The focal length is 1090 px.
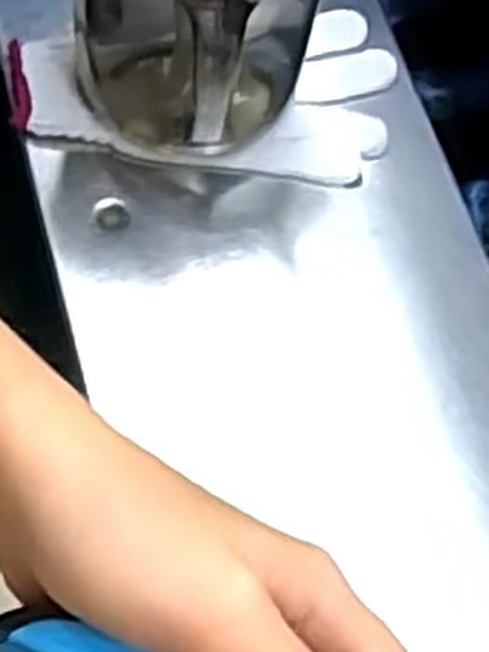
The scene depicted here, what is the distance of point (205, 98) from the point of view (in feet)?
1.889

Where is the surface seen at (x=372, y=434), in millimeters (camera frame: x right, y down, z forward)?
(68, 57, 569)

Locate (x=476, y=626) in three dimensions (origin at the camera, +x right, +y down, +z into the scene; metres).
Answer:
(0.112, 0.145, 0.523)

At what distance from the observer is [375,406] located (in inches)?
22.59

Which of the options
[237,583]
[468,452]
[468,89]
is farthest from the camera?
[468,89]

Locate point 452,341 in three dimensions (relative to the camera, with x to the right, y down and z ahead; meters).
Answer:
(0.114, 0.009, 0.589)

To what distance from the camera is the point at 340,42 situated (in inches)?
26.48

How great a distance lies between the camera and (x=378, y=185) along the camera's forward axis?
62.7 cm

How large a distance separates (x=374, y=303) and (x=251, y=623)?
38.6cm

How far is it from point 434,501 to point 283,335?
0.393 ft

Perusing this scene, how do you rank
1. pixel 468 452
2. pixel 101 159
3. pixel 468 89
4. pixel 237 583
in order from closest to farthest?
pixel 237 583, pixel 468 452, pixel 101 159, pixel 468 89

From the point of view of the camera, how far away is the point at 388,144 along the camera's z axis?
0.642 meters

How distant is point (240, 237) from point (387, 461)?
0.150 meters

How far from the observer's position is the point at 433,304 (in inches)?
23.52

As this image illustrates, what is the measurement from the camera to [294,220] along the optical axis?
2.055 feet

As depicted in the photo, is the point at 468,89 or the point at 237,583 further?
the point at 468,89

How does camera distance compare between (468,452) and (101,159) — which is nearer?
(468,452)

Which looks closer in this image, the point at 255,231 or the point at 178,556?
the point at 178,556

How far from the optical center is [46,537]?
24.2cm

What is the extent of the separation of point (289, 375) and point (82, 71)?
21.3cm

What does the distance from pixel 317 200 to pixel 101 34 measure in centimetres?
15.3

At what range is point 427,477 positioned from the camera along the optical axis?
556 millimetres

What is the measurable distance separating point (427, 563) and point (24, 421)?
13.09 inches
